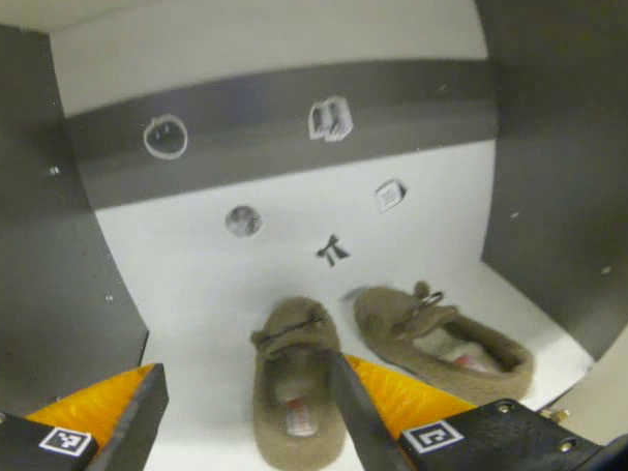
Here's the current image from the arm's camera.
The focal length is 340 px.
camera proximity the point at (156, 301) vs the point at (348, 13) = the point at (348, 13)
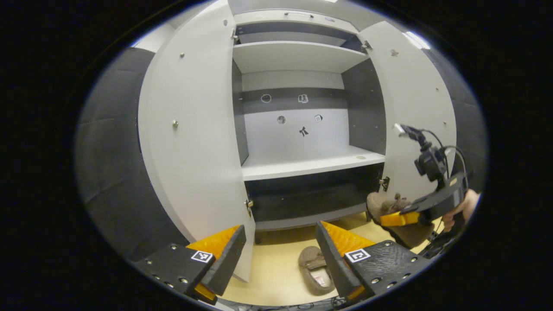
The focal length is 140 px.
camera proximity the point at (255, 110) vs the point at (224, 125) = the point at (224, 125)
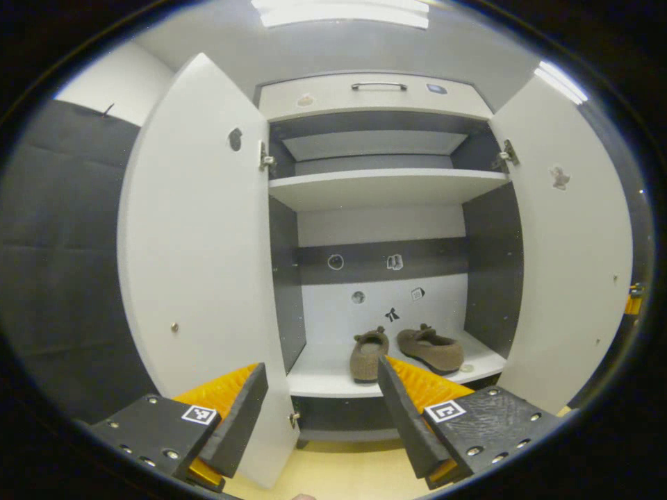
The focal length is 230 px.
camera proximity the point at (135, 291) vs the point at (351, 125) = the point at (135, 291)
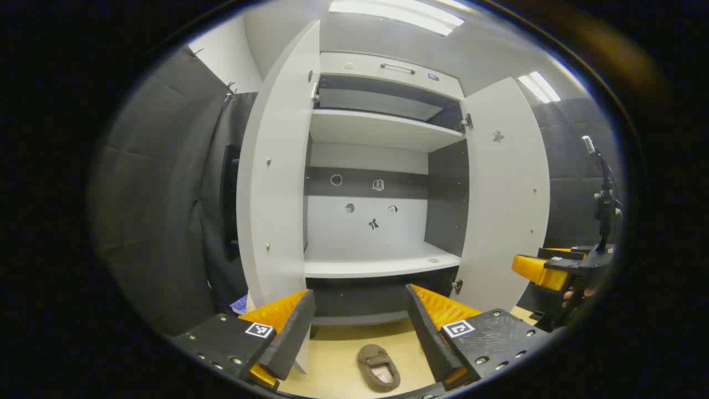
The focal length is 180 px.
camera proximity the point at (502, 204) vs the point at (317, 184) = the point at (502, 204)
